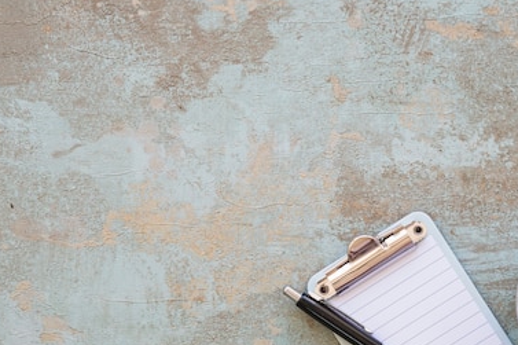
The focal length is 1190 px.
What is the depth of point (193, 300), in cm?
64.9
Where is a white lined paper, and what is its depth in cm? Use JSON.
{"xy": [429, 336], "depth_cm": 64.1}
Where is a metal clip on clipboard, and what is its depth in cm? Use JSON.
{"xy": [367, 257], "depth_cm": 63.3}
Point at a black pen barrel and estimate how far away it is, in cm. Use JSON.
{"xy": [340, 325], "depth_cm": 63.3}
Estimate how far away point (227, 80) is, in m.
0.652
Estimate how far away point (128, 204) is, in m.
0.652
